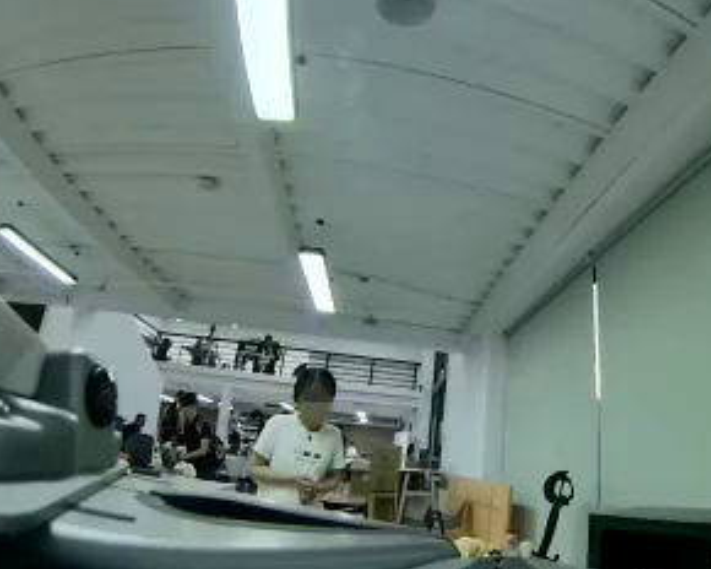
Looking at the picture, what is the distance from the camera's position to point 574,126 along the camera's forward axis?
1809 mm

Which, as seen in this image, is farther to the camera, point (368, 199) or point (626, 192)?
point (368, 199)

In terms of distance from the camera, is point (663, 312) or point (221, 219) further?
point (221, 219)

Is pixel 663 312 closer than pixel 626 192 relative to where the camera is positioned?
Yes

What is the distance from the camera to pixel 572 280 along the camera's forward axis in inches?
97.93

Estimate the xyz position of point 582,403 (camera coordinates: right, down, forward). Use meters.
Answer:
(1.414, 0.728, 1.954)

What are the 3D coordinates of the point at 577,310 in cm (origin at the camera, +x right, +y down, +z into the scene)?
(154.3, 12.5, 230.9)

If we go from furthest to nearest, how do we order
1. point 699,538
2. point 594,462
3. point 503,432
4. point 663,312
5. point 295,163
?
1. point 503,432
2. point 295,163
3. point 594,462
4. point 663,312
5. point 699,538

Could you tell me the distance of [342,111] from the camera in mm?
2180

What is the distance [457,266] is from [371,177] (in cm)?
126.5

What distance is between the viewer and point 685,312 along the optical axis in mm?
1213

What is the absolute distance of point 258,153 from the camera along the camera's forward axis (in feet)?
7.72

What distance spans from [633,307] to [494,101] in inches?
53.58

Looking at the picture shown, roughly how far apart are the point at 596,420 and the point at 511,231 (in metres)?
1.63

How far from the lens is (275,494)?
1.58 meters

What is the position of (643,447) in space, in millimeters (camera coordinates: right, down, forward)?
(1342, 749, 1268)

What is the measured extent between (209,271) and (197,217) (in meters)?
0.99

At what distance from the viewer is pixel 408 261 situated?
3483 mm

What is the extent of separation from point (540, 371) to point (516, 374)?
0.60m

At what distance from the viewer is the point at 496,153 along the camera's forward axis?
7.079ft

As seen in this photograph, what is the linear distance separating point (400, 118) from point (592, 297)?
1640 mm

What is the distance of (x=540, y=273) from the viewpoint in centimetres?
263.2

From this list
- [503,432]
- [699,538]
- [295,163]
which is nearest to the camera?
[699,538]
